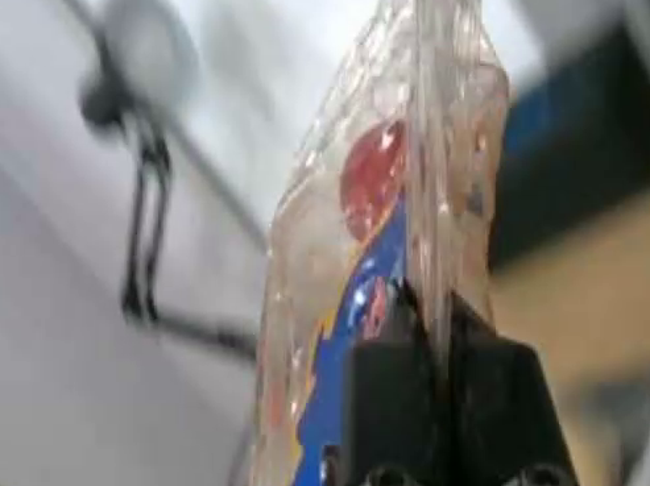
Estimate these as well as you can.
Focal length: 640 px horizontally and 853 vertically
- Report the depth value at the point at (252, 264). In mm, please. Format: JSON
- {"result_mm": 1092}
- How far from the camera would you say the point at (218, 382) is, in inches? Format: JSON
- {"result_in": 53.5}
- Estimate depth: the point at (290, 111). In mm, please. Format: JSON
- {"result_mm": 920}
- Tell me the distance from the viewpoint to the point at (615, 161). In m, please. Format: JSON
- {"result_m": 0.573}
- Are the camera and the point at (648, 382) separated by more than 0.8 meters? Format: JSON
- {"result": false}
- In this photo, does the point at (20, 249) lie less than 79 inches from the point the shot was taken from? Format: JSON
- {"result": true}
